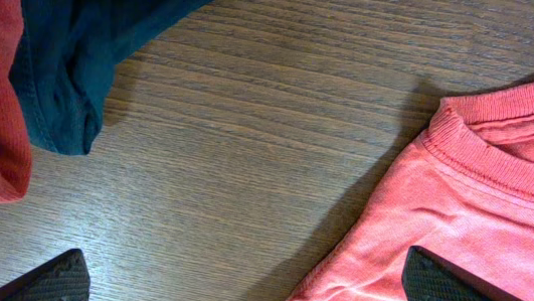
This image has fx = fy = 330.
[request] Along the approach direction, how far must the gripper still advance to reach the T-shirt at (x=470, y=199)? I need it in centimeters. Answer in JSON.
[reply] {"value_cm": 5.3}
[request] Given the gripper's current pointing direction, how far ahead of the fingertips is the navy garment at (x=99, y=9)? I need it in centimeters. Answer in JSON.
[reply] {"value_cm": 5.9}
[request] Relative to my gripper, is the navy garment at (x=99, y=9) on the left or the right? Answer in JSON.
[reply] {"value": "left"}
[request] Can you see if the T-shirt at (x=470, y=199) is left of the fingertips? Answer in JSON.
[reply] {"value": false}
